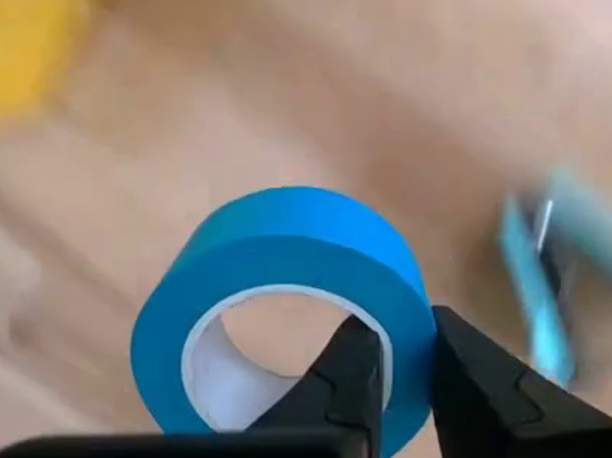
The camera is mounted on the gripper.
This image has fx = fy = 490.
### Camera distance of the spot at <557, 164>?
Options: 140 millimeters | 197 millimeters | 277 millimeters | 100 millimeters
140 millimeters

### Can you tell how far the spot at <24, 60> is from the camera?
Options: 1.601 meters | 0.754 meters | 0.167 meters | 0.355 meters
0.167 meters

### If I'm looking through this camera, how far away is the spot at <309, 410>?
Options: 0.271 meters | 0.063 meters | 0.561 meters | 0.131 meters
0.063 meters

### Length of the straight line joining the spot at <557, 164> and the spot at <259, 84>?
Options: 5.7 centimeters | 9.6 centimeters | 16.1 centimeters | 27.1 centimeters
9.6 centimeters

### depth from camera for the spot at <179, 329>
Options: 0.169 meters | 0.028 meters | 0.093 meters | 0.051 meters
0.093 meters

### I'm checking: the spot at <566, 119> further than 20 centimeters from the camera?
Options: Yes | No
No

